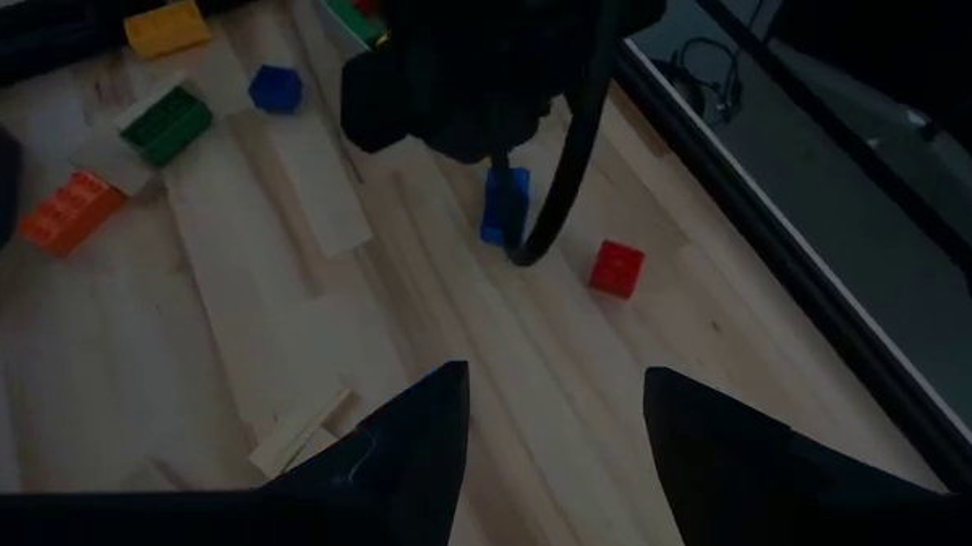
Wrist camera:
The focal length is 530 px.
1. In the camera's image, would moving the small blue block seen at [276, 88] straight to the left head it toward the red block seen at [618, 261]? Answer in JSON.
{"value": "no"}
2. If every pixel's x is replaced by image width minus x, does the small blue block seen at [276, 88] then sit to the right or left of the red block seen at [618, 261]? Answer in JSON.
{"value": "right"}
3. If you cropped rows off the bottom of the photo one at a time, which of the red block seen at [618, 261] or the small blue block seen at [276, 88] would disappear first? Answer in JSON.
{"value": "the red block"}
